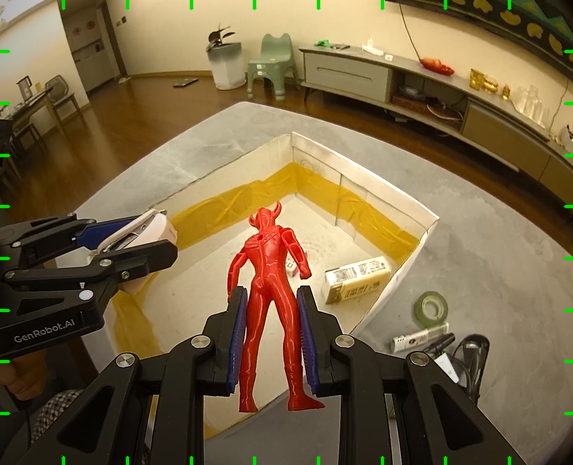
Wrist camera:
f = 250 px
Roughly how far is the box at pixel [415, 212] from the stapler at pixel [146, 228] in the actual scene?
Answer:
It comes to 244 mm.
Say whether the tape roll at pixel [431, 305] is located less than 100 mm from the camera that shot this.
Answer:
no
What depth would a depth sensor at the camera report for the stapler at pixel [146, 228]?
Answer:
Looks like 146 mm.
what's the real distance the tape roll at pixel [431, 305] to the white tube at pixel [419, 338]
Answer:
Around 51 mm, point to point.
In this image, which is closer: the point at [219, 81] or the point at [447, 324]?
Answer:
Closer: the point at [447, 324]
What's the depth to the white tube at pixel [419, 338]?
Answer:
I'd say 247 mm.
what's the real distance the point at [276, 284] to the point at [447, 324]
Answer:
roughly 259 mm
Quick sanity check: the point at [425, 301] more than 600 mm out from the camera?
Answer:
no
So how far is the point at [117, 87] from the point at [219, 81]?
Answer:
Just about 3076 mm.
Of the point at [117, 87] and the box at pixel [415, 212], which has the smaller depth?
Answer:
The box at pixel [415, 212] is closest.
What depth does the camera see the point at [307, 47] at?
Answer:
Close to 1358 mm.
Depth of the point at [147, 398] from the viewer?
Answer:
Somewhere near 61 mm.
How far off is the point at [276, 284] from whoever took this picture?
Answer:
About 117 mm.
